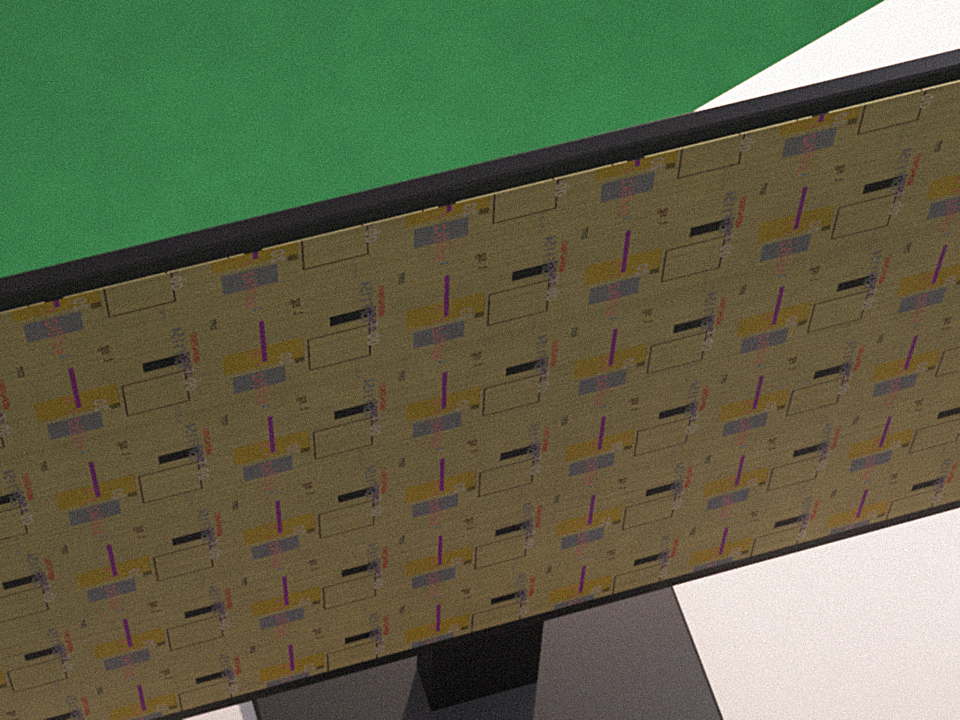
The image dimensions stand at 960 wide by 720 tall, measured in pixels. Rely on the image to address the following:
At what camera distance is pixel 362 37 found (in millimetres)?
2558

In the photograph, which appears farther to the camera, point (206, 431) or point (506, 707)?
point (506, 707)

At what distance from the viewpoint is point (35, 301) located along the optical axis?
2.848 feet

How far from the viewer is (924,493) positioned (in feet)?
4.01

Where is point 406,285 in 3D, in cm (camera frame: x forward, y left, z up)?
(92.9, 2.6, 2.6)

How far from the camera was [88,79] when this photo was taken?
2524 mm

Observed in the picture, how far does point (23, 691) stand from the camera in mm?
1113

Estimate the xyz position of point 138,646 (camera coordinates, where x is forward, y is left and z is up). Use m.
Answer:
(1.109, 0.144, -0.121)

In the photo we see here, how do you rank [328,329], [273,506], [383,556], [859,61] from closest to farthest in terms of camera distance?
[328,329] → [273,506] → [383,556] → [859,61]

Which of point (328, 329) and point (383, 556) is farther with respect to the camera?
point (383, 556)

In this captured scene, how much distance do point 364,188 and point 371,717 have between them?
1225 millimetres

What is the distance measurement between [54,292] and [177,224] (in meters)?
1.58

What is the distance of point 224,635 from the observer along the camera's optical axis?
3.693ft

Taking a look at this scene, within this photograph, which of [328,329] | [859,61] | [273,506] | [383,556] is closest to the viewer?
[328,329]

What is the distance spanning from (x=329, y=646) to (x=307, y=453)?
18.1cm

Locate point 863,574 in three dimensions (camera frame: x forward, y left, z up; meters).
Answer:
(1.348, -0.197, -0.110)

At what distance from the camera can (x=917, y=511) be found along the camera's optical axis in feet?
4.07

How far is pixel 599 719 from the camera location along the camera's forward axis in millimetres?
1293

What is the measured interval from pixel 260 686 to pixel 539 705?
173 mm

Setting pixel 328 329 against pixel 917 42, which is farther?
pixel 917 42

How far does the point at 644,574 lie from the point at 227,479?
266mm

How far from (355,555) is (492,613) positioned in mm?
114

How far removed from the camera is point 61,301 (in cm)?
87.2
